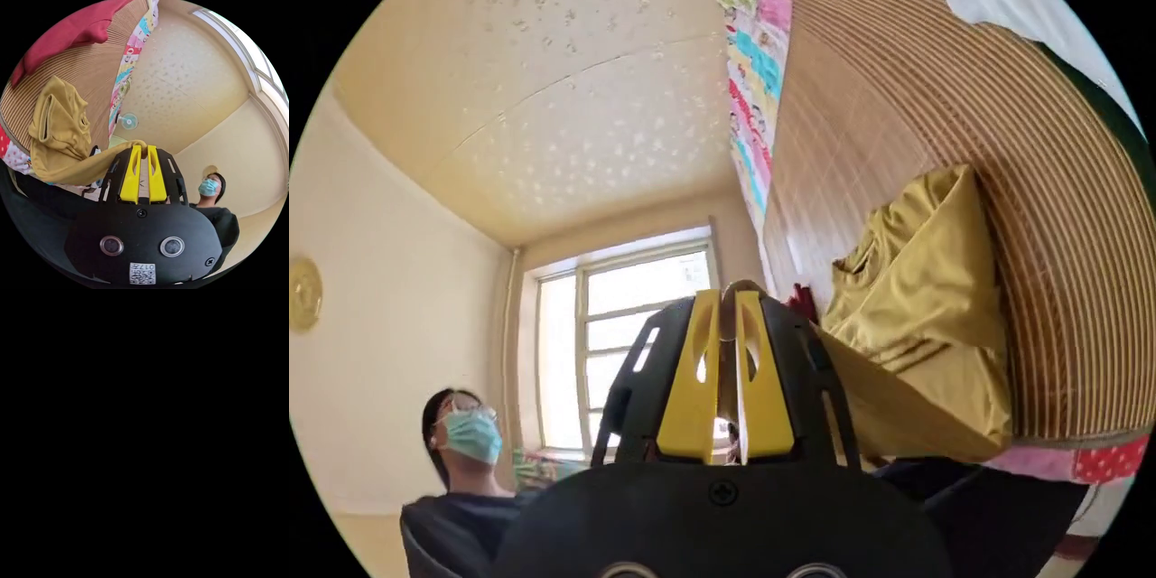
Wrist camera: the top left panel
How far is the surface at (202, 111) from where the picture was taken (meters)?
2.14 meters

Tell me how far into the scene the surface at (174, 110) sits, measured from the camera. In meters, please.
2.34 meters

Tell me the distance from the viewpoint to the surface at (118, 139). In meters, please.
3.61 meters

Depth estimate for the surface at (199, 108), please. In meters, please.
2.09 meters

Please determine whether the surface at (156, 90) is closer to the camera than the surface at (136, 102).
yes

